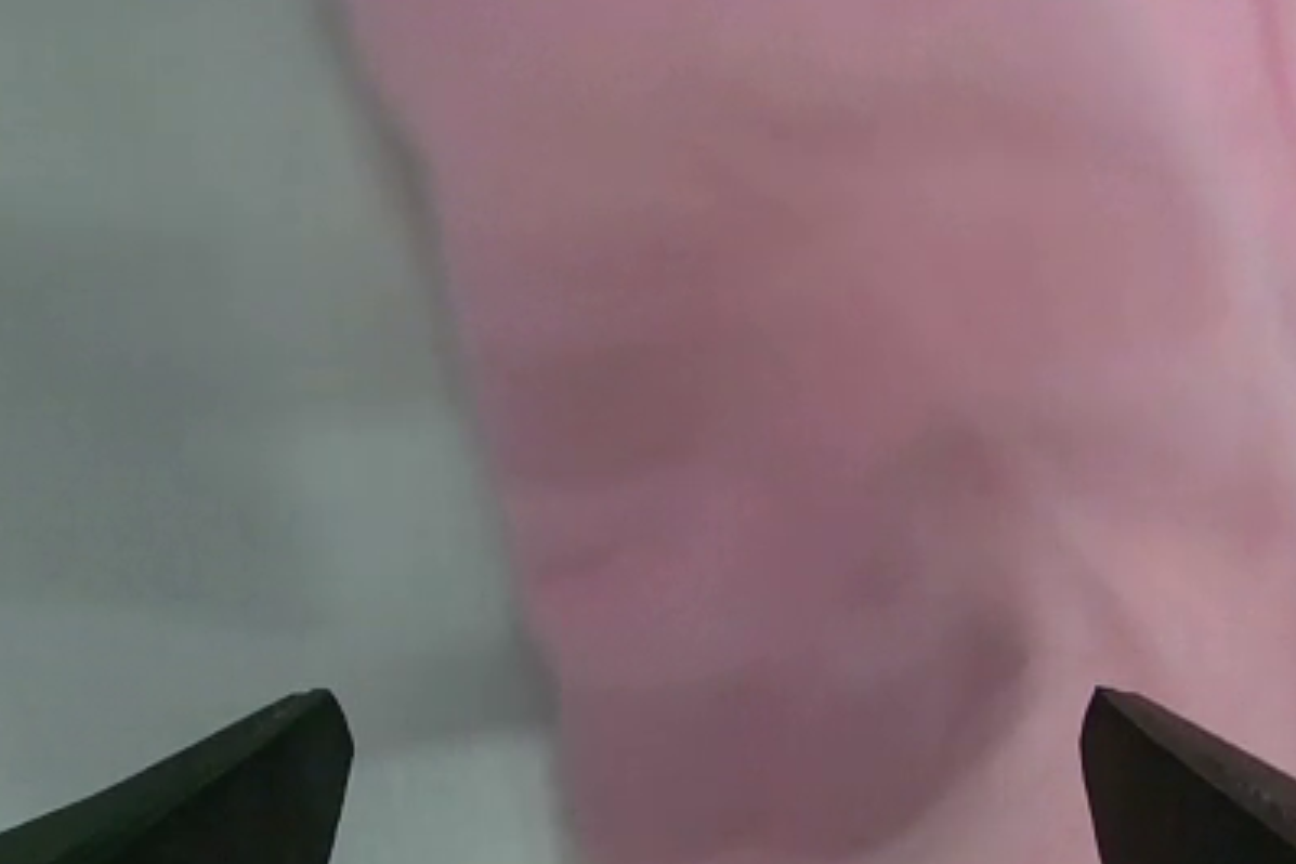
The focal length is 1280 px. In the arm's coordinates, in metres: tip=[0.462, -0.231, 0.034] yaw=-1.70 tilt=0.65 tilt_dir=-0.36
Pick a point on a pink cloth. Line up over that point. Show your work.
Pink cloth: at (1054, 225)
Going straight down, the gripper lands at: (686, 663)
Gap right in the picture ≈ 0.048 m
Gap up in the picture ≈ 0.056 m
Picture right, in the arm's axes = (cos(yaw), sin(yaw)) = (cos(-1.70), sin(-1.70)) = (-0.129, -0.992)
Picture up, in the arm's axes = (-sin(yaw), cos(yaw)) = (0.992, -0.129)
Move = gap right × picture right + gap up × picture up = 0.048 × (-0.129, -0.992) + 0.056 × (0.992, -0.129) = (0.049, -0.055) m
Goal = tip + move = (0.462, -0.231) + (0.049, -0.055) = (0.511, -0.286) m
Distance to move = √(0.049² + (-0.055)²) = 0.074 m
Lined up to begin with (within 0.02 m)? 0.074 ≥ 0.02, so no
